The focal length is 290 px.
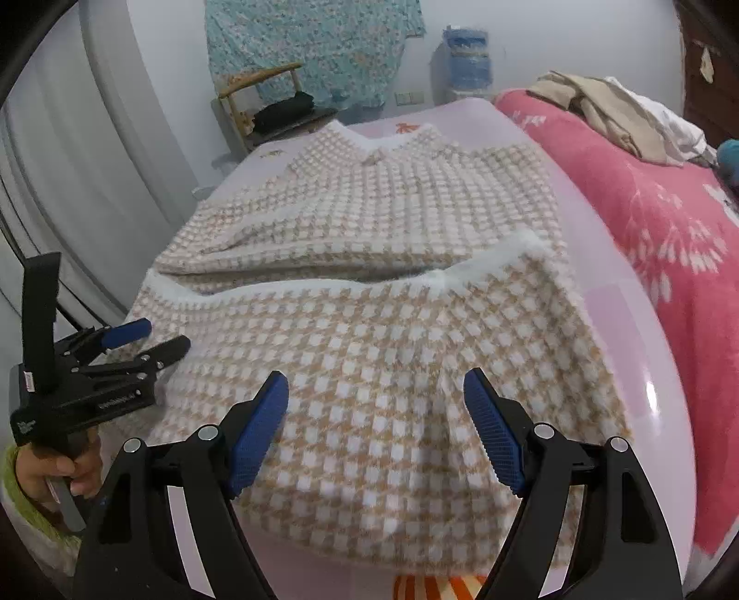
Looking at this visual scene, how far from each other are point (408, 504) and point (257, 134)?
1.385 meters

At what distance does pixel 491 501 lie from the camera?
0.100m

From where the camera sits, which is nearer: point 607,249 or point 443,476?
point 443,476

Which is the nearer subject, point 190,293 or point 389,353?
point 389,353

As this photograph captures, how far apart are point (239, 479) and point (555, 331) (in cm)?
14.8

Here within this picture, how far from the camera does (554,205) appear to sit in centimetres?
18.3

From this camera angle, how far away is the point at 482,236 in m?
0.181

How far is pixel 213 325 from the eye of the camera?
18.6cm

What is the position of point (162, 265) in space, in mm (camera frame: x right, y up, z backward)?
(-239, 40, -246)

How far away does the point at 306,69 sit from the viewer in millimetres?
1216

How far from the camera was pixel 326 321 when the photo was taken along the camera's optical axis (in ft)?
0.540

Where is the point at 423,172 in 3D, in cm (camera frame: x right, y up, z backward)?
(4.4, 12.4, -24.9)

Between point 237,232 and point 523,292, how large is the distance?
0.252 meters

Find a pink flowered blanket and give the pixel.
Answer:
(656,208)

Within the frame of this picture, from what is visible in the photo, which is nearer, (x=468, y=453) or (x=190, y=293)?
(x=468, y=453)

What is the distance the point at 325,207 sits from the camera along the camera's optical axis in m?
0.232

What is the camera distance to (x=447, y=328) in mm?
150

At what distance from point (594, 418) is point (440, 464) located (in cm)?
7.5
